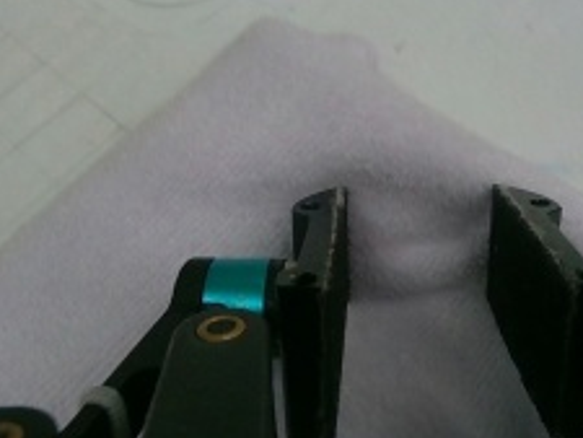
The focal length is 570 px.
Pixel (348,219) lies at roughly 13.0 cm from the camera.
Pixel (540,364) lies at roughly 8.0 cm from the camera.
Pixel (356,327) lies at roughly 11.4 cm from the camera.
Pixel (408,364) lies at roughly 10.6 cm from the camera.
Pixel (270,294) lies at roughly 7.9 cm from the camera.
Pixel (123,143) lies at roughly 16.4 cm from the camera.
